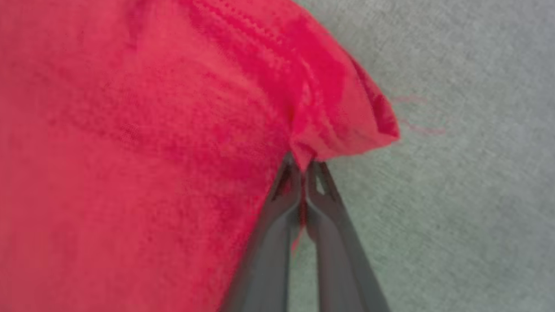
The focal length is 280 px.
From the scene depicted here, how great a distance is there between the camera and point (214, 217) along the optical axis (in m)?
0.099

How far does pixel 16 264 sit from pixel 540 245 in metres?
0.208

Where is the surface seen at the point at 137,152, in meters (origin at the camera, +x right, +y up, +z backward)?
(-0.046, 0.001, -0.095)

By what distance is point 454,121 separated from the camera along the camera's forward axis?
10.3 centimetres

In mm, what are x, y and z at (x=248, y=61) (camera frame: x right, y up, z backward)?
(-10, 32, -93)

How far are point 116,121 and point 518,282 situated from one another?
179mm

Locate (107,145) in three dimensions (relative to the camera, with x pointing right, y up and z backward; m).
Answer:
(-0.056, 0.003, -0.094)

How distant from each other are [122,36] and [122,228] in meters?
0.064

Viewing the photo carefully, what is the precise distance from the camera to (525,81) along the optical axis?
105 mm

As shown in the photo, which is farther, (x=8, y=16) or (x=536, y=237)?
(x=536, y=237)

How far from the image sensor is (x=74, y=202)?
95 millimetres

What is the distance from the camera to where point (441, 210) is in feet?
0.351

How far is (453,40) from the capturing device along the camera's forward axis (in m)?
0.100

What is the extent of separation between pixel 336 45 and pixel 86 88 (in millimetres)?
84

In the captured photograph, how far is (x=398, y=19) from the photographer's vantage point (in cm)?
9.7

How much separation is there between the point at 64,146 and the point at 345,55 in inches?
3.86

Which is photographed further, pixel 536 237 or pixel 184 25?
pixel 536 237

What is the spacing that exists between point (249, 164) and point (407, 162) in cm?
6.0

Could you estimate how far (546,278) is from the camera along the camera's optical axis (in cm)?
11.8

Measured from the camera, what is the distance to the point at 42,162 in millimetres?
93
